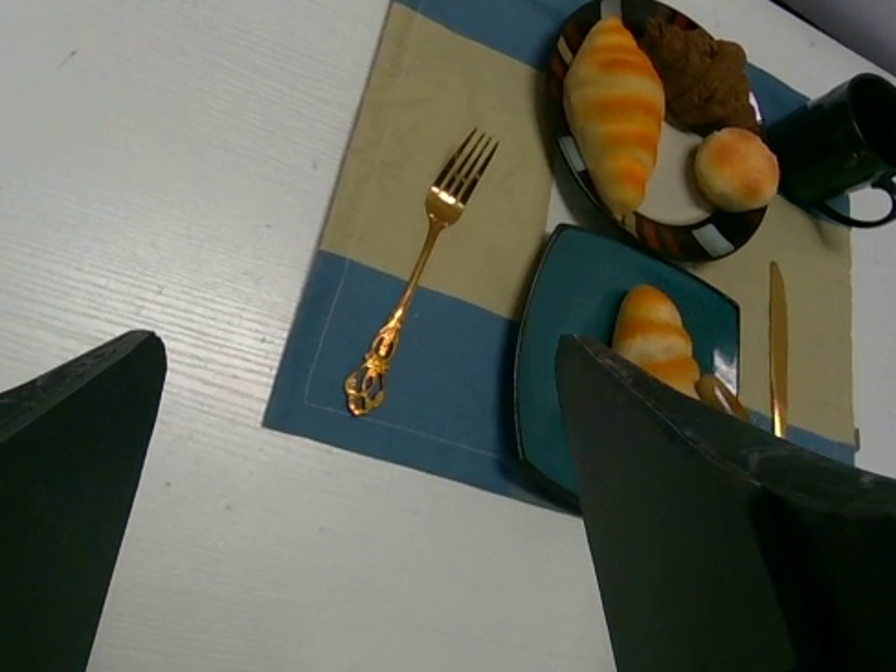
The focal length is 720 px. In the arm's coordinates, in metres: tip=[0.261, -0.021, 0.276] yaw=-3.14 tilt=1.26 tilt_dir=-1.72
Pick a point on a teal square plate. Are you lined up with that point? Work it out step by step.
Teal square plate: at (586, 274)
Going straight down, the gripper lands at: (162, 450)
Gap right in the picture ≈ 0.263 m
Gap up in the picture ≈ 0.126 m
Picture right, in the arm's axes = (cos(yaw), sin(yaw)) = (cos(-3.14), sin(-3.14)) = (-1.000, -0.002)
Picture up, in the arm's axes = (-sin(yaw), cos(yaw)) = (0.002, -1.000)
Move = gap right × picture right + gap up × picture up = 0.263 × (-1.000, -0.002) + 0.126 × (0.002, -1.000) = (-0.263, -0.127) m
Target = tip + move = (0.261, -0.021) + (-0.263, -0.127) = (-0.002, -0.148) m
Distance to move = √((-0.263)² + (-0.127)²) = 0.292 m
Lined up (within 0.02 m)? 0.292 ≥ 0.02, so no
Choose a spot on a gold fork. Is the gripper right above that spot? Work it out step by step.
Gold fork: at (447, 197)
Going straight down, the gripper lands at: (162, 450)
Gap right in the picture ≈ 0.165 m
Gap up in the picture ≈ 0.171 m
Picture right, in the arm's axes = (cos(yaw), sin(yaw)) = (cos(-3.14), sin(-3.14)) = (-1.000, -0.002)
Picture up, in the arm's axes = (-sin(yaw), cos(yaw)) = (0.002, -1.000)
Move = gap right × picture right + gap up × picture up = 0.165 × (-1.000, -0.002) + 0.171 × (0.002, -1.000) = (-0.165, -0.171) m
Target = tip + move = (0.261, -0.021) + (-0.165, -0.171) = (0.096, -0.192) m
Distance to move = √((-0.165)² + (-0.171)²) = 0.238 m
Lined up (within 0.02 m)? 0.238 ≥ 0.02, so no
